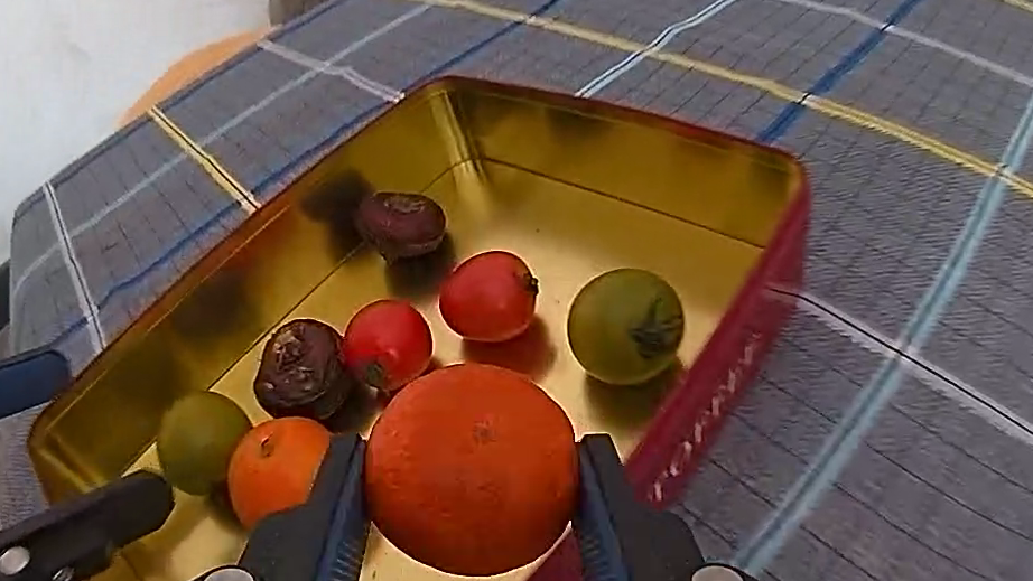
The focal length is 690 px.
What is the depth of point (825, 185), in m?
0.254
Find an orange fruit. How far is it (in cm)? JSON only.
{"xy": [470, 453], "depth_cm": 10.1}
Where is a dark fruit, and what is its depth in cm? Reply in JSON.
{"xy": [301, 377], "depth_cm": 22.9}
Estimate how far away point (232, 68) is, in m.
0.525
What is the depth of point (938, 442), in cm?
16.7
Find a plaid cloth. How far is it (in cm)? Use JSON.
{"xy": [1030, 221], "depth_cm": 20.7}
